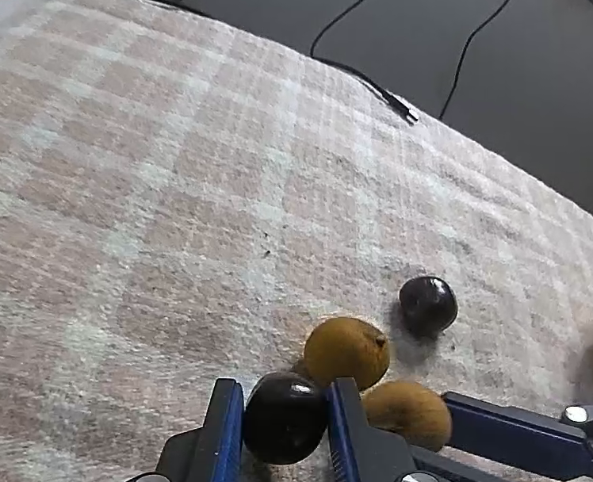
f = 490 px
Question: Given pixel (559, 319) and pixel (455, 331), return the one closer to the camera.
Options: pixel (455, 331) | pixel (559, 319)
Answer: pixel (455, 331)

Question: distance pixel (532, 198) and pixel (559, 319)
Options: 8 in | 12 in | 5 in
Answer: 5 in

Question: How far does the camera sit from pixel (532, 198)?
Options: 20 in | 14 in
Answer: 14 in

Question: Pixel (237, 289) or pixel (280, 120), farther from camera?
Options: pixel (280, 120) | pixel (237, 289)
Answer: pixel (280, 120)

